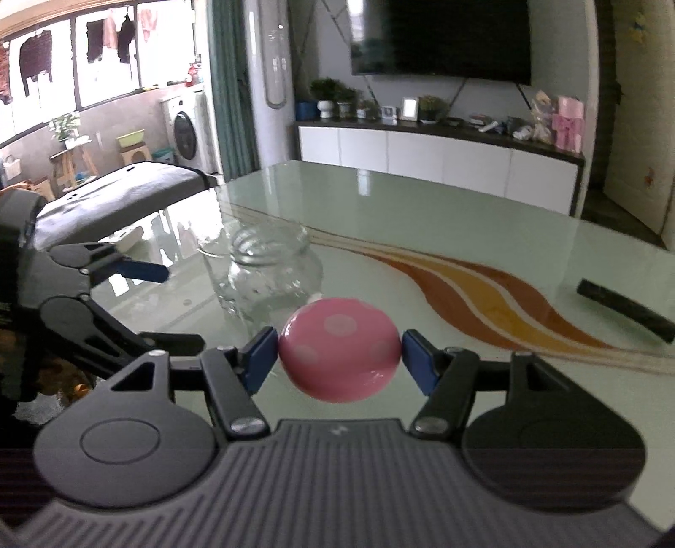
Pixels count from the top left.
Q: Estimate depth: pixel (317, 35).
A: approx. 2.39 m
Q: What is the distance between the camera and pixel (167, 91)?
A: approx. 3.20 m
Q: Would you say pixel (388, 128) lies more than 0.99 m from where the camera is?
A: yes
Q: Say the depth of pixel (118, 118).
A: approx. 2.80 m
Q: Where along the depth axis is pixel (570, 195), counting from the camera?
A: approx. 1.45 m
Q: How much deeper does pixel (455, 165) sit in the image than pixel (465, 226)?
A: approx. 1.34 m
